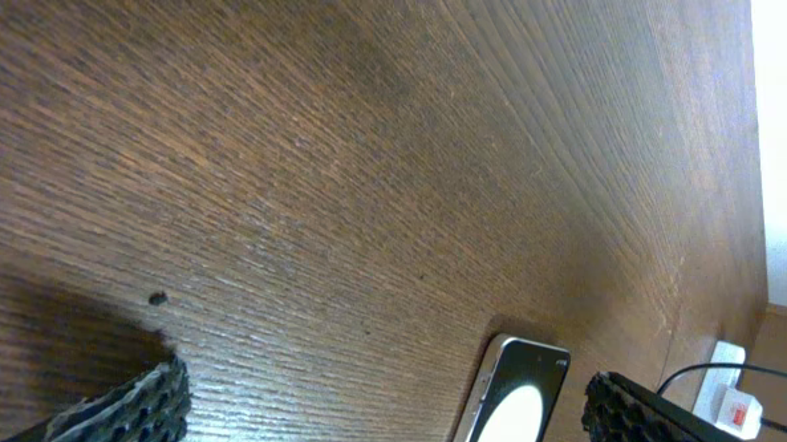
My fingers vs the phone: how far apart, left to right, in centimeters? Round it. Reply in plain English.
5 cm right, approximately.
So how far away from us is the phone in this picture, in centimeters? Round it. Reply in plain English.
19 cm from the camera.
Self-check: in my camera frame, up or down to aim at the phone? Reply in plain English.
Down in the wrist-cam view.
